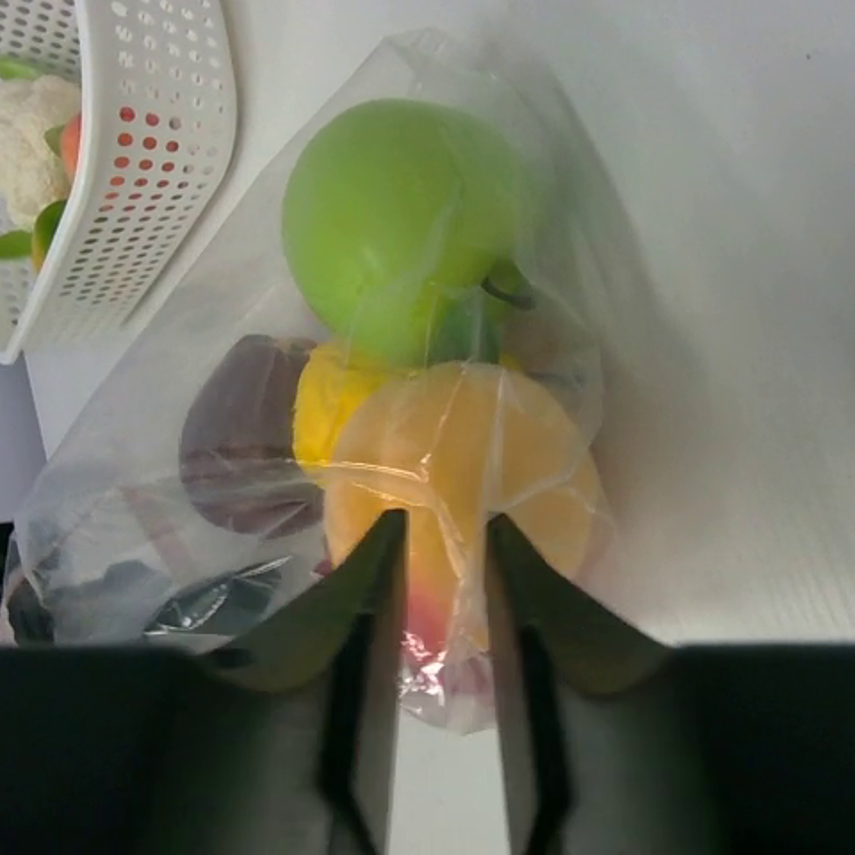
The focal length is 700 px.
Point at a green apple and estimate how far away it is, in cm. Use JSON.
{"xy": [412, 203], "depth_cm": 18.3}
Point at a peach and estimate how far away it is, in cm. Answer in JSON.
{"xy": [458, 444], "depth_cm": 15.6}
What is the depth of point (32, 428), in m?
0.875
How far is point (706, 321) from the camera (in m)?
0.197
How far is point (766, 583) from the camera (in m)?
0.193
